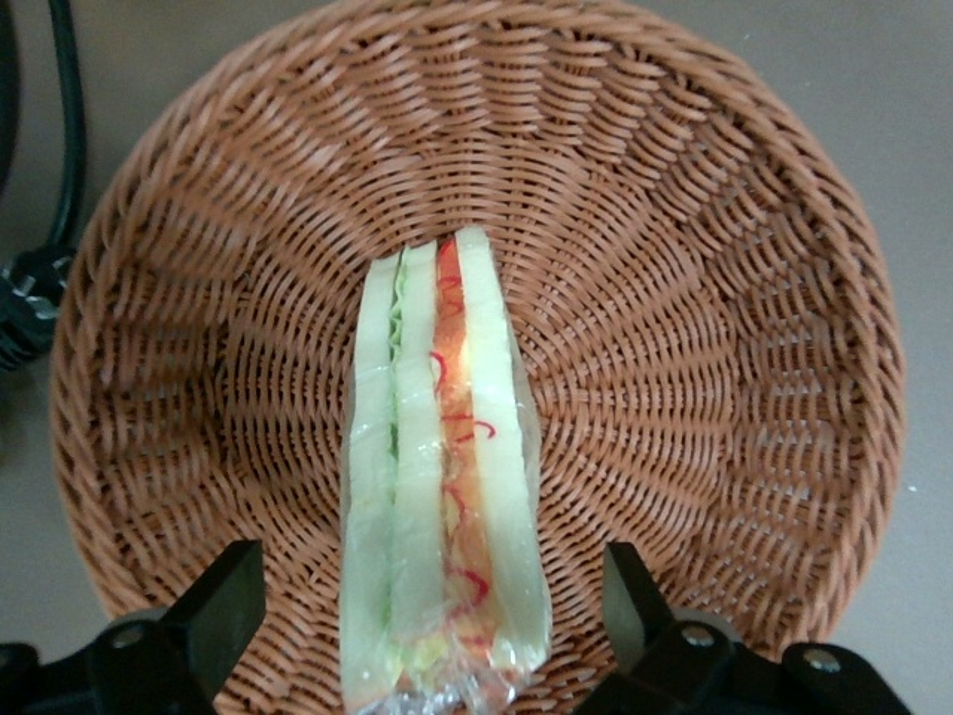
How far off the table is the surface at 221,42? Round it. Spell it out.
Zero centimetres.
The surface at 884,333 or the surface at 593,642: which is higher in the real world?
The surface at 884,333.
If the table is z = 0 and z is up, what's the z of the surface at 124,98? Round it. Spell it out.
Zero centimetres.
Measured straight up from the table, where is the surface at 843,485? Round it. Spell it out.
Five centimetres.
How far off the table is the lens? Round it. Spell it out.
Twenty-five centimetres.
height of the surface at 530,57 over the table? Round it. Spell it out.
Four centimetres.
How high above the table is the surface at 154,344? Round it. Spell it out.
Four centimetres.
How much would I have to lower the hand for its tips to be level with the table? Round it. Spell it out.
Nine centimetres.
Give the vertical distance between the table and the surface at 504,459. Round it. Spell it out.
Ten centimetres.
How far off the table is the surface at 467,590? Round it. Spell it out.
Twelve centimetres.
